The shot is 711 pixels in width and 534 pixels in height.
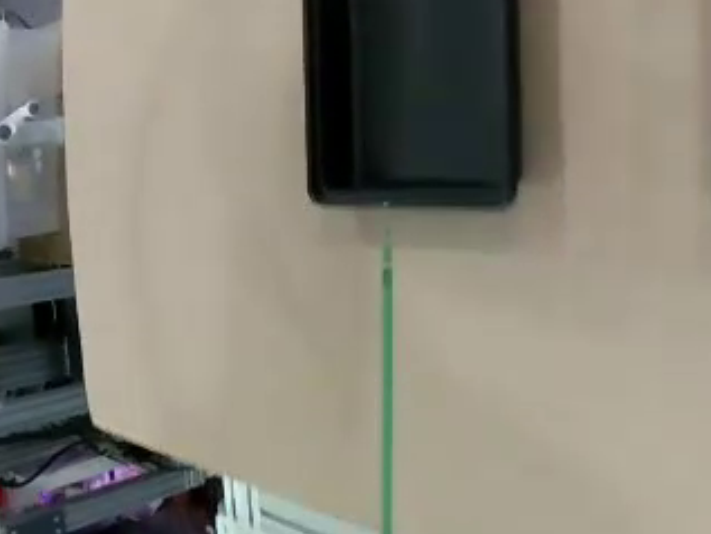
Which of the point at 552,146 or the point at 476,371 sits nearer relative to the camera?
the point at 552,146

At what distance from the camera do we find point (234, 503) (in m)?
0.84

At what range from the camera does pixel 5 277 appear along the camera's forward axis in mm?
1750

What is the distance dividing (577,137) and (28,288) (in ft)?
5.01

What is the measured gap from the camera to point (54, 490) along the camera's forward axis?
77.45 inches

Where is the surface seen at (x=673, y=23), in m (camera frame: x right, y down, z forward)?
(0.144, -0.116, 0.339)

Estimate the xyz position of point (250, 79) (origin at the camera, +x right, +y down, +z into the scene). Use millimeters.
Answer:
(-72, -130, 540)

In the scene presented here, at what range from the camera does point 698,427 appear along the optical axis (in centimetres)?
34.8

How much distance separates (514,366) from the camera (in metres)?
0.42

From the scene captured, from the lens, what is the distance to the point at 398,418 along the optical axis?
48.0 centimetres

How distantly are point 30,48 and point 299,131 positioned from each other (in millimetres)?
1538

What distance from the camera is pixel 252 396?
576 mm

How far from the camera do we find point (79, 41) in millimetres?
698

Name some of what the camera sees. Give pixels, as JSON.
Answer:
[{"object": "BCB", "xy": [386, 398]}]

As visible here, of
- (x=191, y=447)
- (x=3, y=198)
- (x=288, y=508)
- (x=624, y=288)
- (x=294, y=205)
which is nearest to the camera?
(x=624, y=288)

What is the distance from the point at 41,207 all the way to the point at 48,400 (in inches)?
17.75

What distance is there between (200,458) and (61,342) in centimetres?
177.8

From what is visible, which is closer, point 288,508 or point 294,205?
point 294,205
